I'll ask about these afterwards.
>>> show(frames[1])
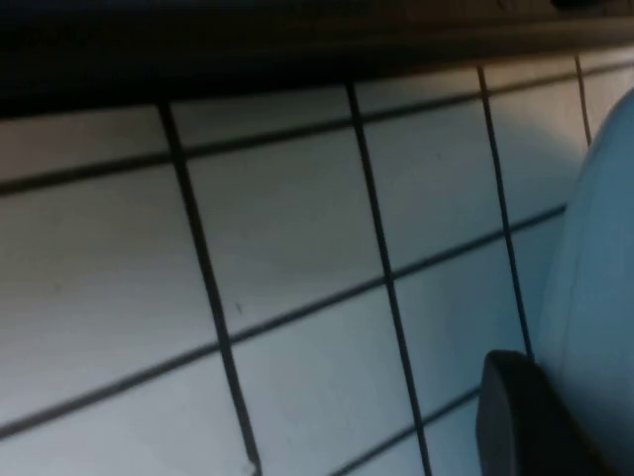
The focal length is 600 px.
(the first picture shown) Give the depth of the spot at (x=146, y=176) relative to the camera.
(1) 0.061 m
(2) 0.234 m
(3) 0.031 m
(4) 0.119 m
(2) 0.234 m
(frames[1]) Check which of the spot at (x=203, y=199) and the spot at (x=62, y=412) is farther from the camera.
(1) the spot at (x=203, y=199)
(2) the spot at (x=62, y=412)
(1) the spot at (x=203, y=199)
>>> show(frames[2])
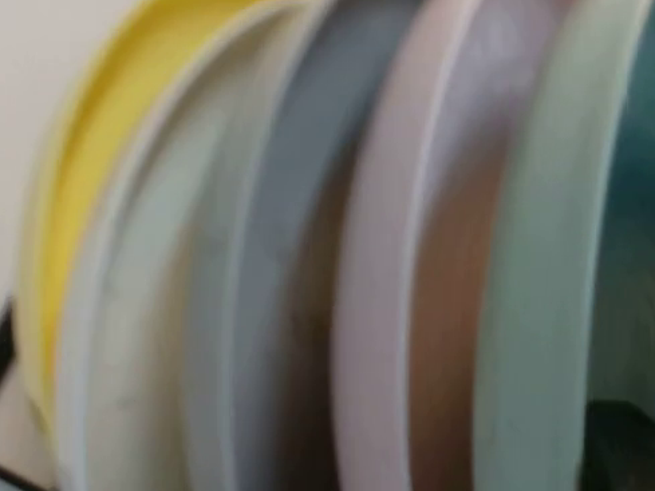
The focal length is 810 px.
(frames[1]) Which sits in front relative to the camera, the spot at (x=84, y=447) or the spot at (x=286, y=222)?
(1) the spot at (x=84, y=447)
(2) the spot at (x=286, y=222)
(1) the spot at (x=84, y=447)
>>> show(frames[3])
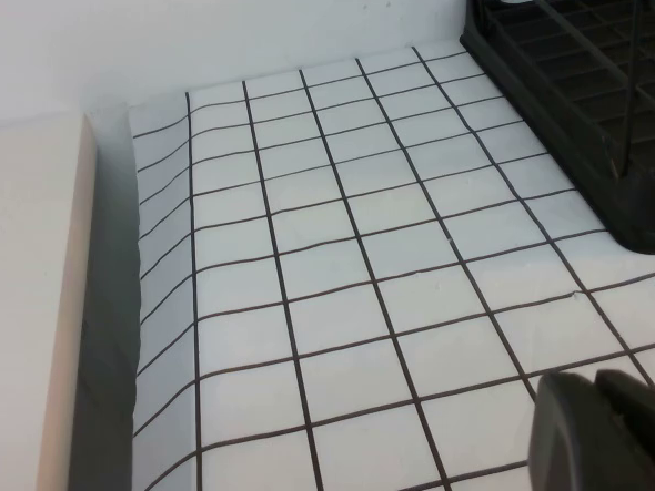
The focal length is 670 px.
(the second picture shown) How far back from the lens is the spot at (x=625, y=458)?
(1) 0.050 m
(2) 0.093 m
(2) 0.093 m
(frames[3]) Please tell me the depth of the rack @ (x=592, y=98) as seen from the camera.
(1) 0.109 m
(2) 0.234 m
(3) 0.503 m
(3) 0.503 m
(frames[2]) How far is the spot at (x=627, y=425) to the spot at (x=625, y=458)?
0.009 m
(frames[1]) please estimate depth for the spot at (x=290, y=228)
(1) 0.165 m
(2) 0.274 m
(2) 0.274 m
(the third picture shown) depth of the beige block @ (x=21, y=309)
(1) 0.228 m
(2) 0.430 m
(2) 0.430 m
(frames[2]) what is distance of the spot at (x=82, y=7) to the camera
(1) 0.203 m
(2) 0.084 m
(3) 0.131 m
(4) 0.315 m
(4) 0.315 m
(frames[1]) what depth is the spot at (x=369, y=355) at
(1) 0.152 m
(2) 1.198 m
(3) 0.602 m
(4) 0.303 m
(4) 0.303 m
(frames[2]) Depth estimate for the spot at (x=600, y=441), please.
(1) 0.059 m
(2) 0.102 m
(2) 0.102 m
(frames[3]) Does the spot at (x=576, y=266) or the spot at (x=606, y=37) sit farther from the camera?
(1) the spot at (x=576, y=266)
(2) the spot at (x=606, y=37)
(2) the spot at (x=606, y=37)
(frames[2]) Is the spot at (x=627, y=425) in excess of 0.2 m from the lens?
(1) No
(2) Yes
(1) No
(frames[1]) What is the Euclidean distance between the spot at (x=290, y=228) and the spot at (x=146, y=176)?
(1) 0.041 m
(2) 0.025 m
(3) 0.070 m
(3) 0.070 m
